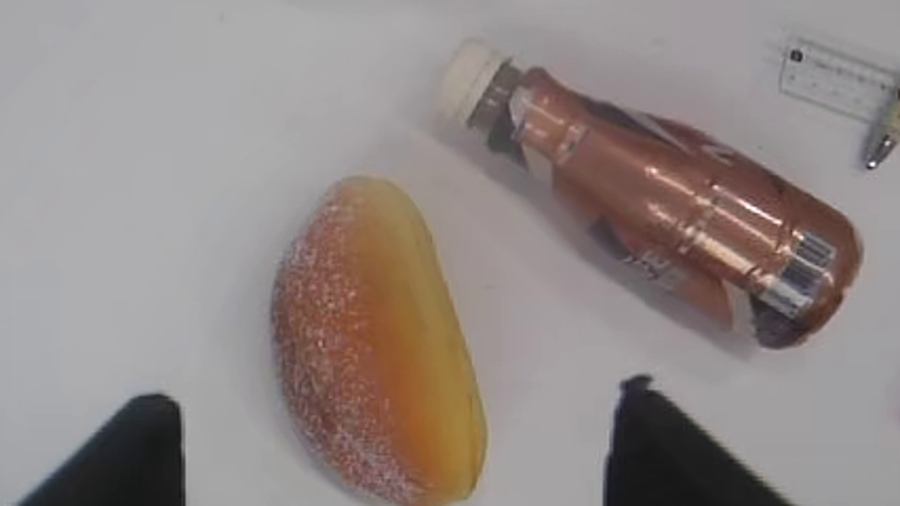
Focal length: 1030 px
To land on the bottle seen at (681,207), should the bread move up or down on screen?
up
Is the tool center point of the end effector to the left of the bottle? (Y/N)
Y
which direction does the bread need to be dragged to reach the bottle, right or left?
right
